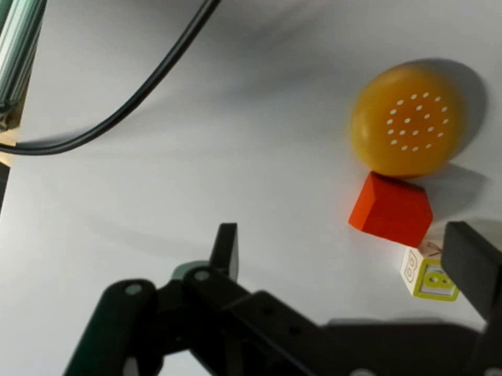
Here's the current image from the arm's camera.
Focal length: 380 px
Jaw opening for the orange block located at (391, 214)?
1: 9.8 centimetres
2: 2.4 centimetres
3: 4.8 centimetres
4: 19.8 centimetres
3
